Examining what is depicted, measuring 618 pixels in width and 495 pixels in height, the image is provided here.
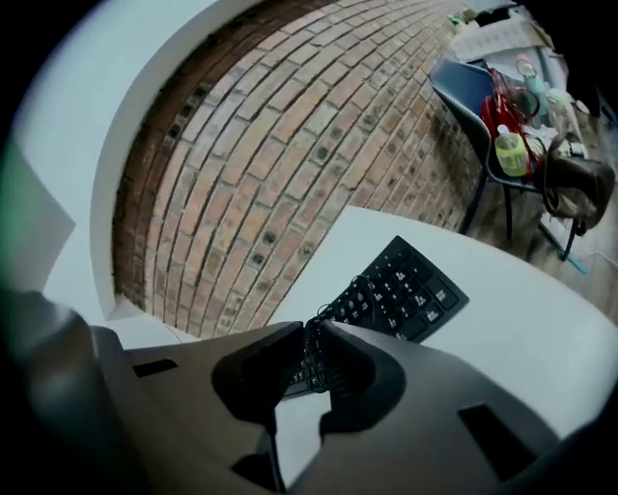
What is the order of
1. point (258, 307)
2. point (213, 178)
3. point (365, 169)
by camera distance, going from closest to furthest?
point (213, 178), point (365, 169), point (258, 307)

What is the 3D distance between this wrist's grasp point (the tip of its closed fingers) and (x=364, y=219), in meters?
0.30

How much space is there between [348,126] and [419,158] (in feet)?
1.06

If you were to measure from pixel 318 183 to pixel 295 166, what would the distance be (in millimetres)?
80

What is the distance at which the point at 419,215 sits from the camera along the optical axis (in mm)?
529

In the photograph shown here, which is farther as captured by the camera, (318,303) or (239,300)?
(239,300)

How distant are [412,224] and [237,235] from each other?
1.447 ft

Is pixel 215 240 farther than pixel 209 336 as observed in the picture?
No

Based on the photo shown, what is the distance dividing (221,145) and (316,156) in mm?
269

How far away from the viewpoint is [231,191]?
1.209 feet

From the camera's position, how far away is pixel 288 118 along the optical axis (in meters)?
0.33

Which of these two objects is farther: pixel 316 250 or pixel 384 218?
pixel 316 250

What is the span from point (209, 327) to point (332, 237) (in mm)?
620

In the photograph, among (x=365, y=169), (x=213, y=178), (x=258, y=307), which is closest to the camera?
(x=213, y=178)

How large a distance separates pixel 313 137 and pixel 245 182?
230 millimetres

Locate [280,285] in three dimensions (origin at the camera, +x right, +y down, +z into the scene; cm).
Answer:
(-10.3, 13.5, 50.0)

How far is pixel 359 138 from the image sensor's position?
385mm

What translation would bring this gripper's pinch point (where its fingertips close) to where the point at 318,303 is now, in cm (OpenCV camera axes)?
(2.8, 8.7, 24.6)

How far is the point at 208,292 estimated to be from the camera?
1.486ft

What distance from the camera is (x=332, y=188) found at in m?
0.42

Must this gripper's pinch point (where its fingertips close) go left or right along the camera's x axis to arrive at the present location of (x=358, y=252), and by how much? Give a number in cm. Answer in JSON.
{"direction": "right", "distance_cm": 11.5}

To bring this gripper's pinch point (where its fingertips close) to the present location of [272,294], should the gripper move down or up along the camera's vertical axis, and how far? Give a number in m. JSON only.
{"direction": "down", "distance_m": 0.117}

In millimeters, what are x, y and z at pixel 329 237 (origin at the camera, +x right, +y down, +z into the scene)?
(62, -31, 448)

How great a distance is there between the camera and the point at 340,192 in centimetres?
43.3

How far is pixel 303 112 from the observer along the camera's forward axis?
331 millimetres

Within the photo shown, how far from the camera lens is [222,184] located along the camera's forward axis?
35.6 centimetres

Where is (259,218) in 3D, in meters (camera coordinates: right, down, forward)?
(-0.147, -0.085, 0.410)
